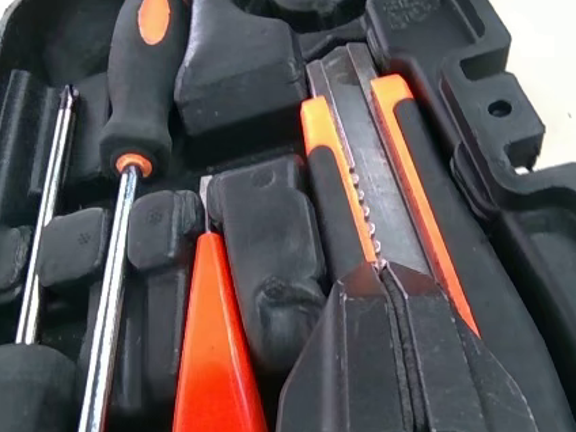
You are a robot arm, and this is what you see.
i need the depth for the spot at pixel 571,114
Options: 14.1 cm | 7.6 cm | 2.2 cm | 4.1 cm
14.1 cm
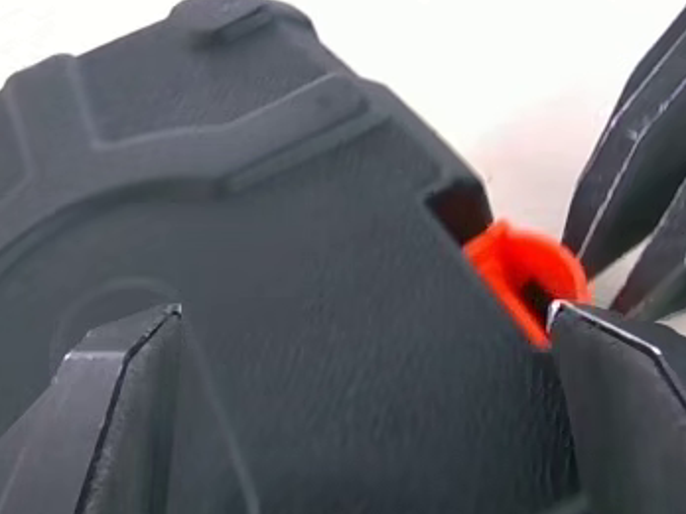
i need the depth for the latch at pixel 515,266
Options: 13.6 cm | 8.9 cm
13.6 cm
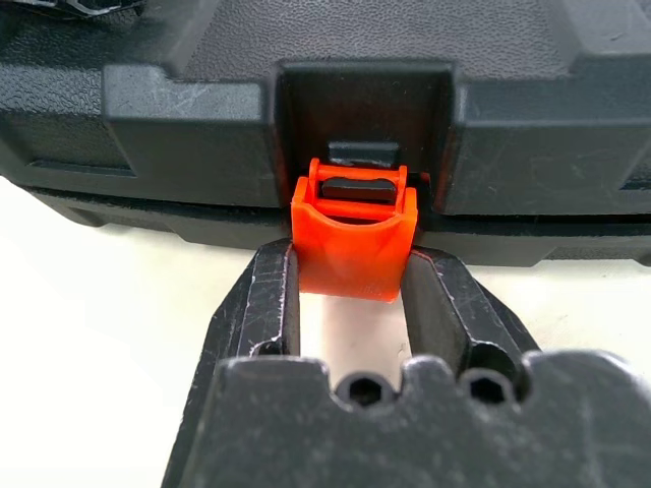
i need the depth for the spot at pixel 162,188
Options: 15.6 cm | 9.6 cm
9.6 cm
